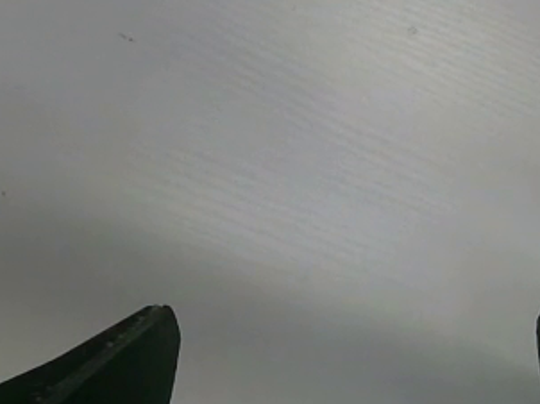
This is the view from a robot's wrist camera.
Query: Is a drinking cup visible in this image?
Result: No, there is no cup.
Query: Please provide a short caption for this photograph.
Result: Dark gripper above a bare pale surface
Query: In this picture, how far from the camera is the point at column 190, row 38 (inches)?
Result: roughly 11.4 in
Query: the depth at the point at column 138, row 126 (inches)?
Result: roughly 11.9 in
Query: What is the distance between the camera and the point at column 433, row 84 (inches)?
Result: roughly 11.8 in
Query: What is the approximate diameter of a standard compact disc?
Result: About 12 centimetres
Query: Range to the white table at column 217, row 72 (inches)?
Result: roughly 11.6 in
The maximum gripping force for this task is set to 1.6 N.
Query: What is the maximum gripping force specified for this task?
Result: 1.6 N
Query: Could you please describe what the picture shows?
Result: The picture shows a plain, pale grey surface with faint streaks and a few tiny specks, with a dark gripper finger at the lower left and a sliver of another dark part at the right edge.
